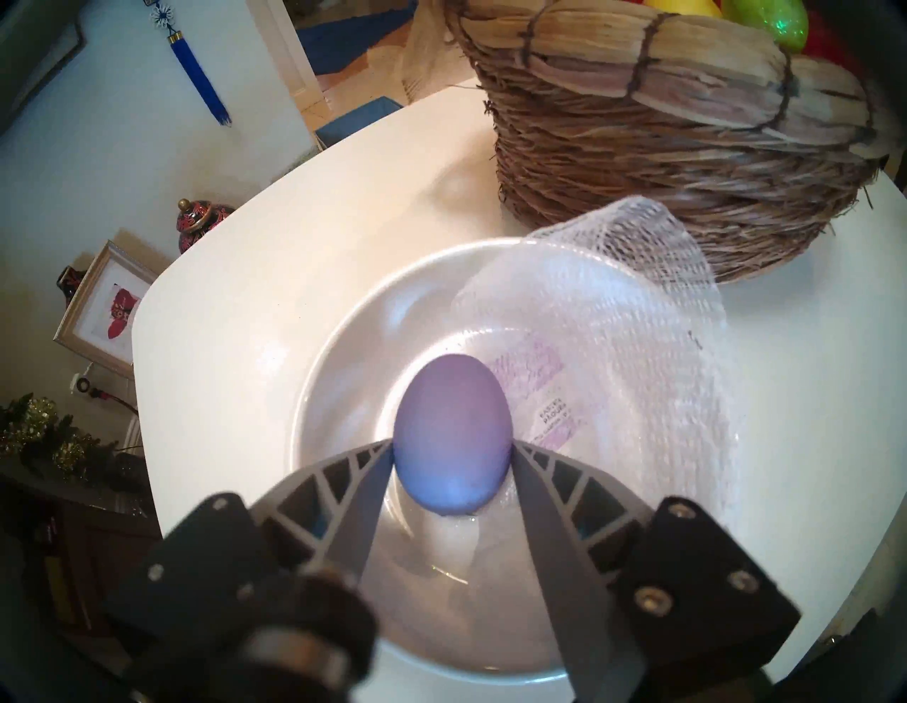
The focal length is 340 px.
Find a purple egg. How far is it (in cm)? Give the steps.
Position in the image: (451, 426)
Endpoints: (452, 354), (452, 514)
Size in the image = 514 - 354 = 160 px
Physical size: about 5.6 cm
Depth = focal length * physical size / size in the image = 340 * 5.6 / 160 = 11.9 cm
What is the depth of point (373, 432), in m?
0.14
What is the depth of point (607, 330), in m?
0.12
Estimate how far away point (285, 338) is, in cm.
19.8
